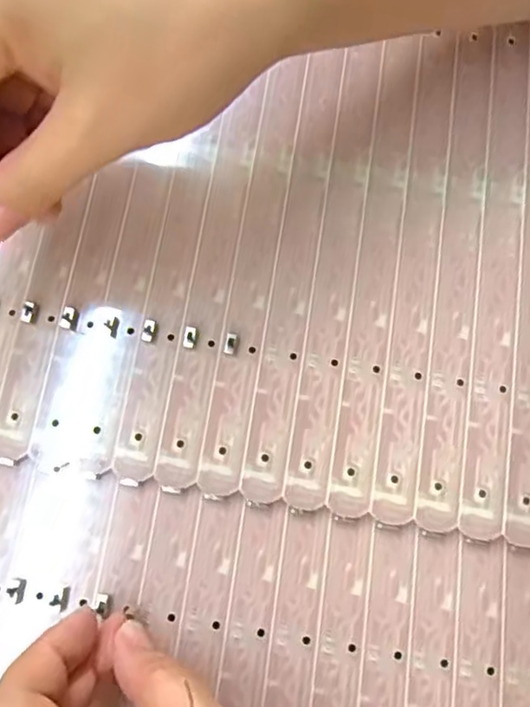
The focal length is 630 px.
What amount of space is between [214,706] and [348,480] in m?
0.094

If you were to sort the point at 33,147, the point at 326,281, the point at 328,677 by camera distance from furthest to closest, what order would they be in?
the point at 326,281
the point at 328,677
the point at 33,147

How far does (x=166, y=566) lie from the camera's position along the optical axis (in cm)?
24.7

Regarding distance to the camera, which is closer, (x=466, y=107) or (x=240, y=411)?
(x=240, y=411)

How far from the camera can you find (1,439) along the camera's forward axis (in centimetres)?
25.3

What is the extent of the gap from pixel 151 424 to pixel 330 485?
0.248ft

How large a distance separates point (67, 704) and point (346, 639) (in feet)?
0.334

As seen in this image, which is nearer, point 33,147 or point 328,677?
point 33,147

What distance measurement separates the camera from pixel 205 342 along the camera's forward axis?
0.856ft

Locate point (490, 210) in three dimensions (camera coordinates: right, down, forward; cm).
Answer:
(9.9, -6.4, 27.8)

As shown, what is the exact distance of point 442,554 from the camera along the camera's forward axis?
24.9cm

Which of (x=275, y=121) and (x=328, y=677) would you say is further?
(x=275, y=121)

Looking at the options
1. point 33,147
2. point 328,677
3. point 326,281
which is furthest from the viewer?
point 326,281

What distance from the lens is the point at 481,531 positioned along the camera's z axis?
0.249m

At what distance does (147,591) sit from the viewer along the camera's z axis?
9.63 inches

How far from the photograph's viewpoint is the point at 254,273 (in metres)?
0.268

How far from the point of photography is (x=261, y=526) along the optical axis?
250 millimetres

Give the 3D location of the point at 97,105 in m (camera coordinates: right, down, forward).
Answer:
(-0.050, -0.074, 0.182)

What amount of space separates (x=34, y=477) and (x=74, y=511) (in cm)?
2.1

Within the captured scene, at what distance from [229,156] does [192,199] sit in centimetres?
2.7

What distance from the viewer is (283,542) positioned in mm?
249

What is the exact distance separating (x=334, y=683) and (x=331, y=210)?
0.619 ft

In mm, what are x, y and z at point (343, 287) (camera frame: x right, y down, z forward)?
(33, -29, 268)
